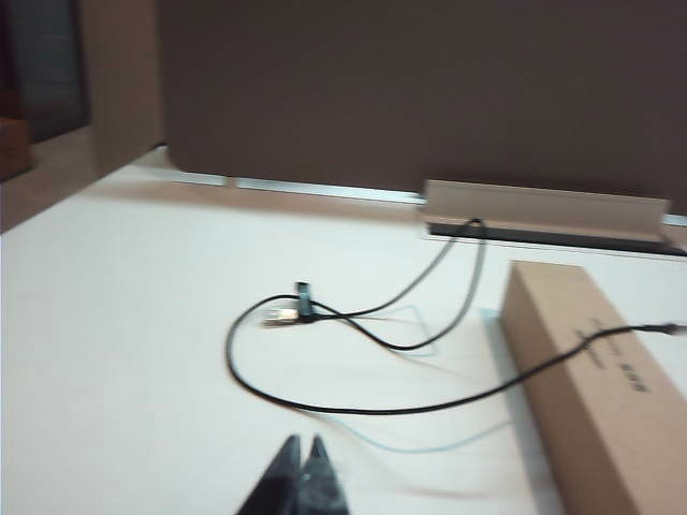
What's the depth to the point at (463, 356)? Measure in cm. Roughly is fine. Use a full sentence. The distance between the lens and the point at (463, 356) is 43 cm.
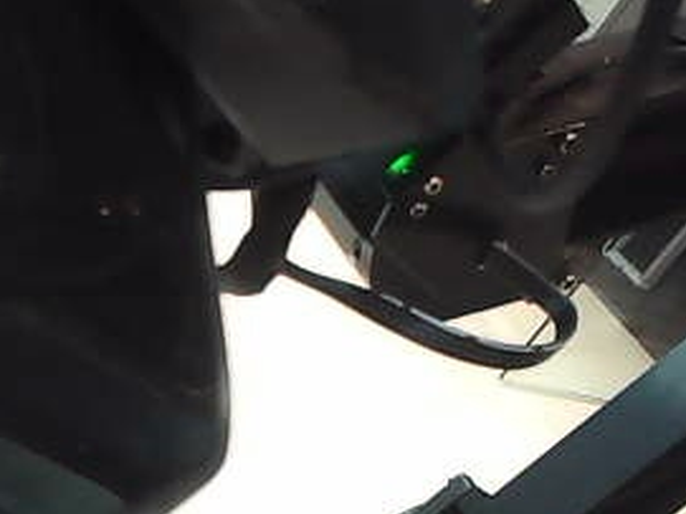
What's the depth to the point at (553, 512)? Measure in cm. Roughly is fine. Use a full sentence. The distance between the lens and the point at (553, 512) is 45 cm.
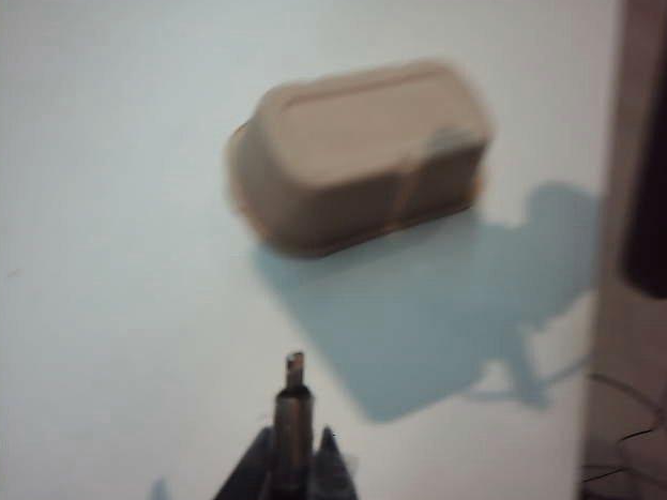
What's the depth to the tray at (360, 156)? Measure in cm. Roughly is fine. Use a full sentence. The distance between the lens and the tray at (360, 156) is 29 cm.
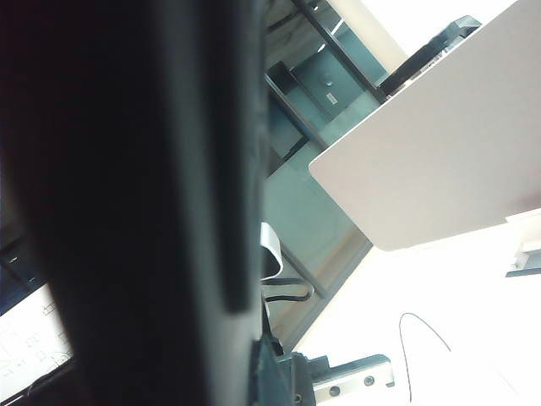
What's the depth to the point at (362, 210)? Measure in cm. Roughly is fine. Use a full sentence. The distance between the lens and the point at (362, 210) is 100 cm.
